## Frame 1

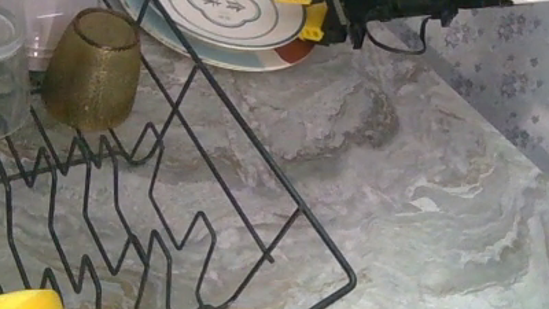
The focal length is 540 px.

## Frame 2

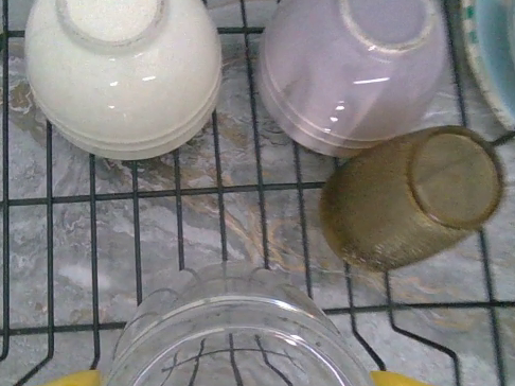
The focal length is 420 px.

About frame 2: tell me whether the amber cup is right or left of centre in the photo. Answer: right
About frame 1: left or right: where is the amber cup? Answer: left
